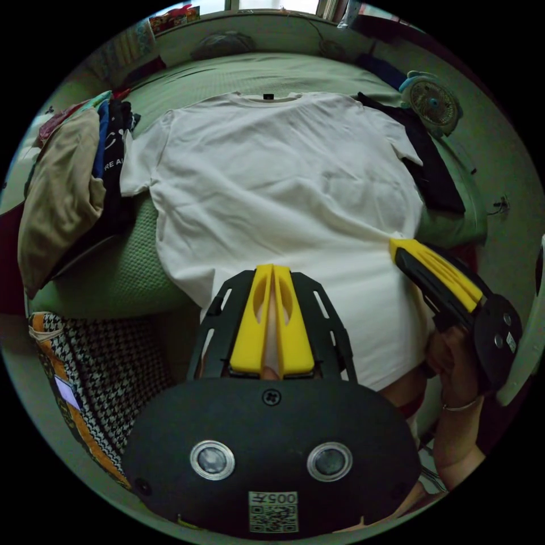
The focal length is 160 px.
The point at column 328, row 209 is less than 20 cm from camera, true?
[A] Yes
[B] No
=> B
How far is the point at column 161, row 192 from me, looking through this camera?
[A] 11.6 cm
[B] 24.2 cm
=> B
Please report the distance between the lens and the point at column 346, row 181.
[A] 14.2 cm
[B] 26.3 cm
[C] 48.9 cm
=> B
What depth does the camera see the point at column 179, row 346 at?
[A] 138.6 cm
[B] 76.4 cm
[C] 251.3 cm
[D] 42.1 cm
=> B
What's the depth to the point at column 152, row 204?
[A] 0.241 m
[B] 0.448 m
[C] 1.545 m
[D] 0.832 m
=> A
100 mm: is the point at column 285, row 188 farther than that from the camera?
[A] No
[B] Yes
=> B
